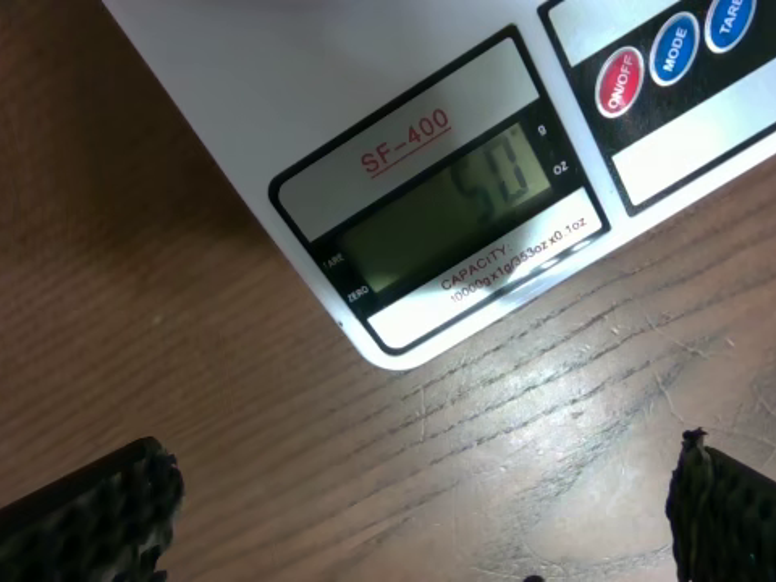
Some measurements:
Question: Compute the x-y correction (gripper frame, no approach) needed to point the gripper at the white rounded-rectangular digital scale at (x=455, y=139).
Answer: right: 7 millimeters, up: 50 millimeters

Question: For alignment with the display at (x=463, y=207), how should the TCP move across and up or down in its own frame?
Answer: right: 9 millimeters, up: 33 millimeters

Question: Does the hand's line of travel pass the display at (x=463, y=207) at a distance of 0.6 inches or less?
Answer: nope

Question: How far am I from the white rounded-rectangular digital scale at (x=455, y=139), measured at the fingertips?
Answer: ~76 millimeters

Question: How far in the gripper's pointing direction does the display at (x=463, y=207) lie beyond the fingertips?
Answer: ~56 millimeters

